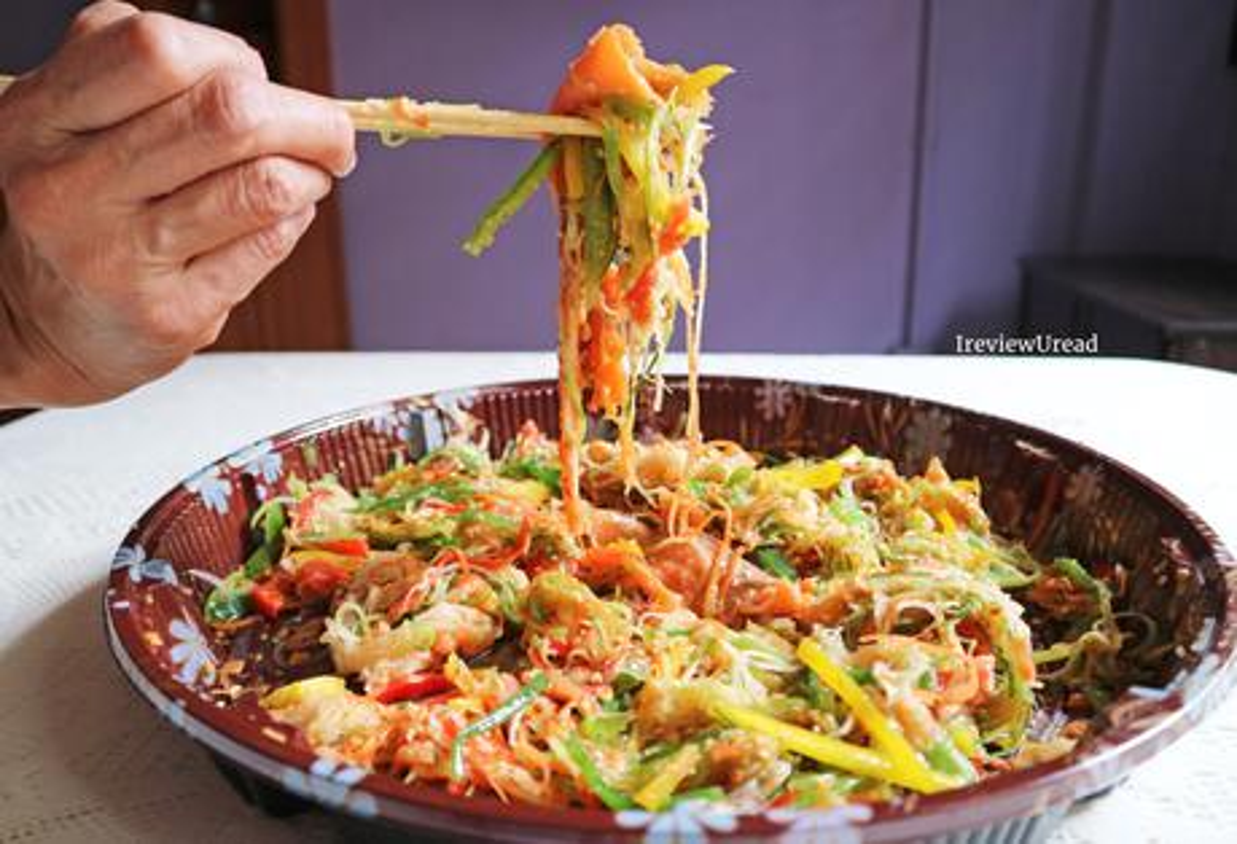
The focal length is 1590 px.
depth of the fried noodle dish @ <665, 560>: 0.492 m
